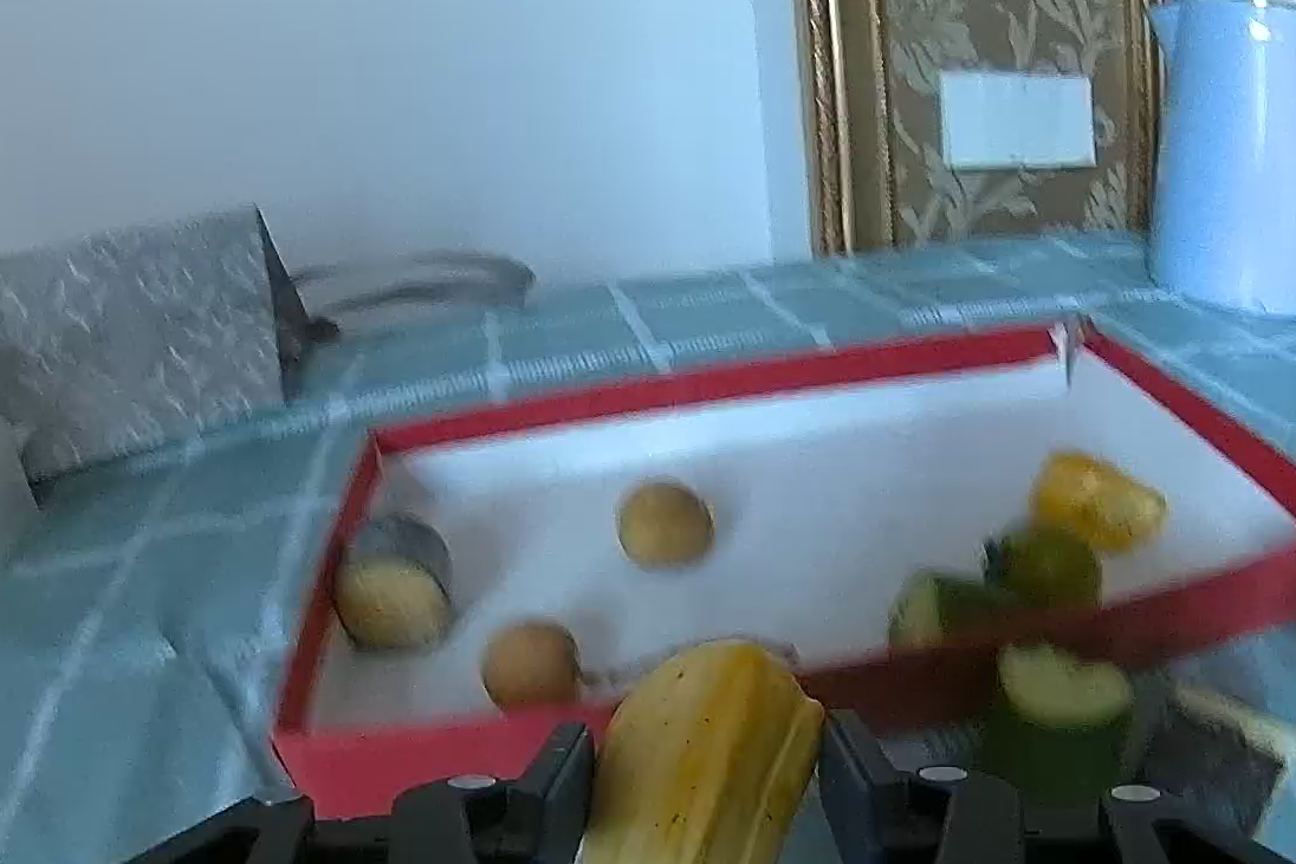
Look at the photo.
camera-nearest of the yellow chunk at x=705, y=764 and the round brown fruit at x=666, y=524 = The yellow chunk
the round brown fruit at x=666, y=524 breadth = 1.2 inches
the round brown fruit at x=666, y=524 distance from the grey bag at x=114, y=343 = 14.4 inches
the grey bag at x=114, y=343 depth estimate = 16.3 inches
